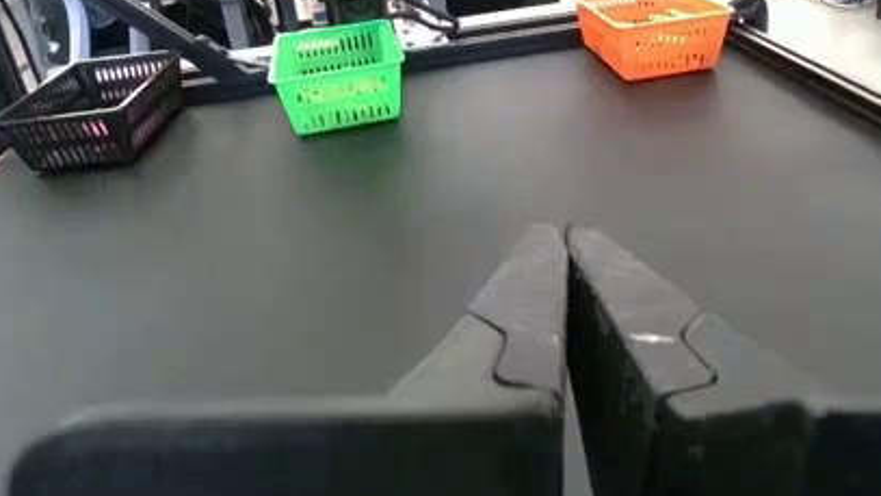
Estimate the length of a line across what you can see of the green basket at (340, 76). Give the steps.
Actual span ≈ 10.4 cm
Edge pixels: (276, 88), (402, 65)
Span in the image = sqrt((402 - 276)^2 + (88 - 65)^2) = 128 px
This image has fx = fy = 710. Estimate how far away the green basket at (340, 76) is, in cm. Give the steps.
Depth = focal length * actual span / span in the image = 710 * 10.4 / 128 = 57.7 cm
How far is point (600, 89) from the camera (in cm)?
64.0
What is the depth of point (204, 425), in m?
0.035
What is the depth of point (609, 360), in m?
0.077
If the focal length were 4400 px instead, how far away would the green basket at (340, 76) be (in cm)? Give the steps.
Depth = focal length * actual span / span in the image = 4400 * 10.4 / 128 = 357.5 cm
